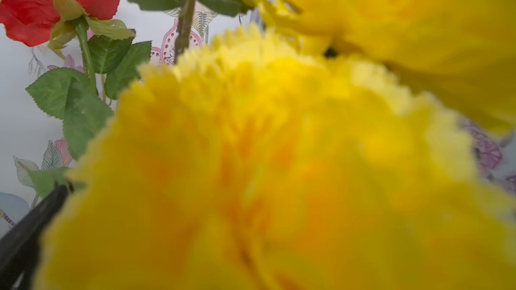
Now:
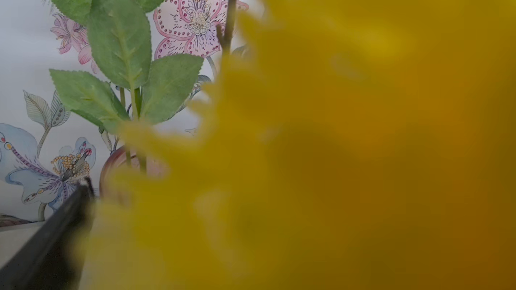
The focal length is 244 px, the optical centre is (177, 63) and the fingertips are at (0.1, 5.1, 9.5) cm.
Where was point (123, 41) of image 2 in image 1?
[96, 134]
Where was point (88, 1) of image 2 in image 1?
[64, 95]
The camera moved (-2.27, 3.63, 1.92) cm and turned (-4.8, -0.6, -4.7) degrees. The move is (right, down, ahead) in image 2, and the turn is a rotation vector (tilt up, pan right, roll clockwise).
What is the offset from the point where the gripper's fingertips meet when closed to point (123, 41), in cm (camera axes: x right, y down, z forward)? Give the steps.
In image 1: (96, 134)
Lens distortion: small, but non-square pixels can throw off triangulation
Estimated depth ≈ 14.1 cm
Right of the camera = (x - centre x) × depth / focal length = (123 - 177) × 14.1 / 244 = -3.1 cm
Down from the camera = (y - centre y) × depth / focal length = (41 - 63) × 14.1 / 244 = -1.3 cm
Offset = (right, down, depth) - fingertips = (-3.1, -1.3, 14.1) - (0.1, 5.1, 9.5) = (-3.2, -6.4, 4.6) cm
Between the fingers? no
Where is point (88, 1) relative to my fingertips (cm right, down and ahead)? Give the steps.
In image 1: (64, 95)
Lens distortion: small, but non-square pixels can throw off triangulation
Estimated depth ≈ 15.6 cm
Right of the camera ≈ -5.7 cm
Down from the camera ≈ -3.7 cm
Offset = (right, down, depth) - fingertips = (-5.7, -3.7, 15.6) - (0.1, 5.1, 9.5) = (-5.8, -8.8, 6.1) cm
Between the fingers? no
